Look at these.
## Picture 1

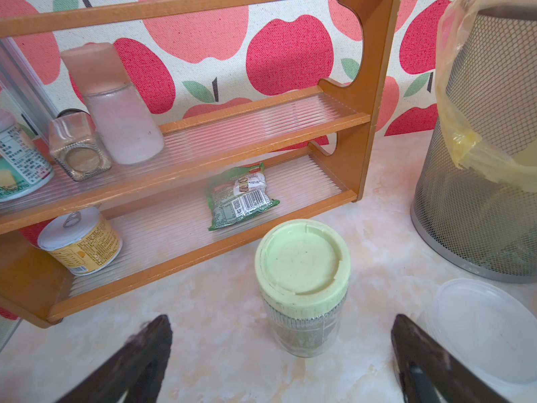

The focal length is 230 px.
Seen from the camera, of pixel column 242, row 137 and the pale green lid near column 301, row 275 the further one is pixel column 242, row 137.
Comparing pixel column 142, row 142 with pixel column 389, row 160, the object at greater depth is pixel column 389, row 160.
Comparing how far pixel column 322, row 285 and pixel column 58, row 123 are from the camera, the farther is pixel column 58, row 123.
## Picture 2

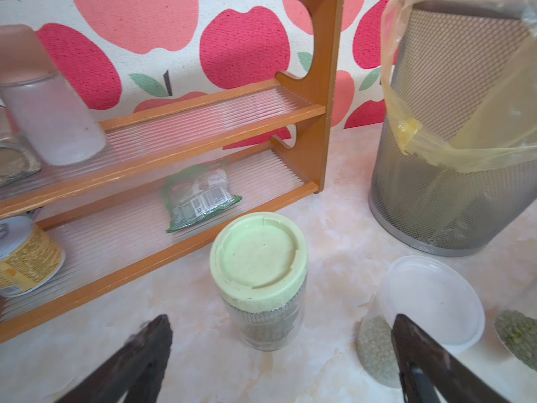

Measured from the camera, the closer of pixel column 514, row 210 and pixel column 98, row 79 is pixel column 514, row 210.
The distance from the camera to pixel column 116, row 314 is 12 in.
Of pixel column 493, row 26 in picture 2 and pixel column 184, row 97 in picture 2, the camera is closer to pixel column 493, row 26 in picture 2.
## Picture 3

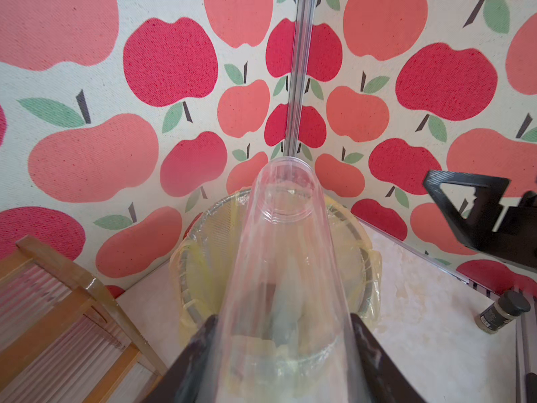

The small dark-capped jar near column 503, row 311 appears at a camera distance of 17 in.
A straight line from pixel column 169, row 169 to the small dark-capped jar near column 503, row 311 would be 30 in long.
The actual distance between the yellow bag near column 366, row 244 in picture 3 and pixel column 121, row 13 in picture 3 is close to 19 in.
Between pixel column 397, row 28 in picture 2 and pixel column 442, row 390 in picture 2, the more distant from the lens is pixel column 397, row 28 in picture 2.
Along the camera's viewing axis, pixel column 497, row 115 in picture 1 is 7 in out.
